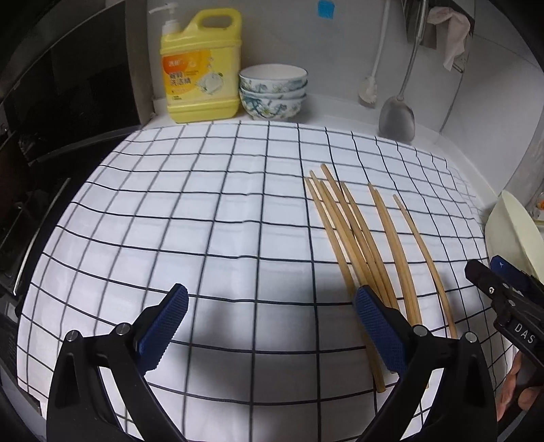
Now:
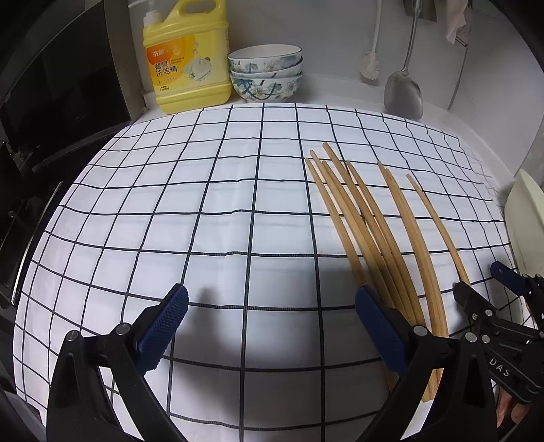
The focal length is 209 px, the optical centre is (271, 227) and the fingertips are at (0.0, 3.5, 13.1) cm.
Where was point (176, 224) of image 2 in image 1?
[192, 229]
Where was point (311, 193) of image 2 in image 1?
[309, 209]
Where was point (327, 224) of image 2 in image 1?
[323, 236]
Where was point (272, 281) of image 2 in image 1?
[278, 280]
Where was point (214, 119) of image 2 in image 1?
[223, 133]
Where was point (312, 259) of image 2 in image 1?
[310, 264]
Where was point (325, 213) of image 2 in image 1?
[321, 226]
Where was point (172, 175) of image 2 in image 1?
[186, 184]
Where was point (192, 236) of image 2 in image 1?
[208, 240]
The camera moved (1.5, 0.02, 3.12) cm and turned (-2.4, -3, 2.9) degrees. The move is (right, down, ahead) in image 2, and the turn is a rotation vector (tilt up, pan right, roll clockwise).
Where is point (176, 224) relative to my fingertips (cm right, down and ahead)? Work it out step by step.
In image 1: (192, 229)
Lens distortion: too large to triangulate
Depth ≈ 16.4 cm
Right of the camera ≈ -8.1 cm
Down from the camera ≈ -0.3 cm
From the fingertips = (right, down, depth) - fingertips = (-8.1, -0.3, 16.4) - (0.0, 3.5, 13.1) = (-8.1, -3.8, 3.3) cm
If I closed now, would that point be between the fingertips? no
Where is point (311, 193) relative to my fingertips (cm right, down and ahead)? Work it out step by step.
In image 1: (309, 209)
Lens distortion: small
With the camera's turn undone = (309, 209) rotated by (2.4, 3, -2.9) degrees = (319, 198)
Parallax in x = 319 - 311 = 8 px, too small to triangulate
Depth ≈ 18.5 cm
Right of the camera = (x - centre x) · depth / focal length = (311 - 271) · 18.5 / 209 = 3.5 cm
Down from the camera = (y - centre y) · depth / focal length = (193 - 227) · 18.5 / 209 = -3.0 cm
From the fingertips = (right, down, depth) - fingertips = (3.5, -3.0, 18.5) - (0.0, 3.5, 13.1) = (3.5, -6.5, 5.4) cm
If I closed now, would that point be between the fingertips? no
